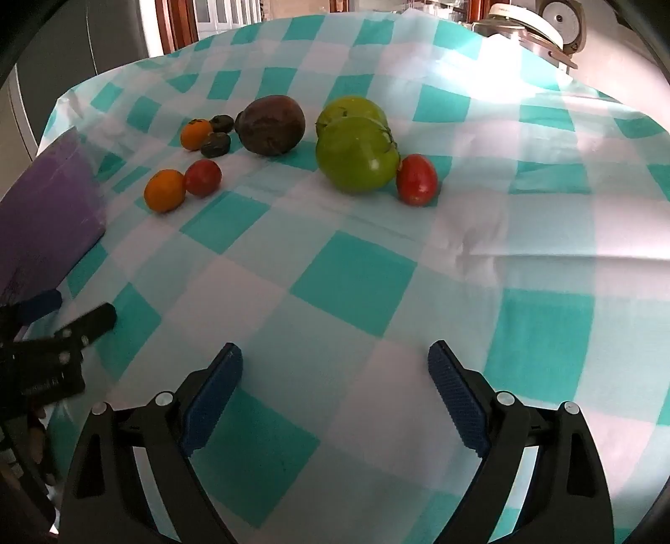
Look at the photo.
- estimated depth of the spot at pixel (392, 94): 0.22 m
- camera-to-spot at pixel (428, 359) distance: 0.09 m
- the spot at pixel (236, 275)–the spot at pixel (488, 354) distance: 0.12 m
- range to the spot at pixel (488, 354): 0.09 m
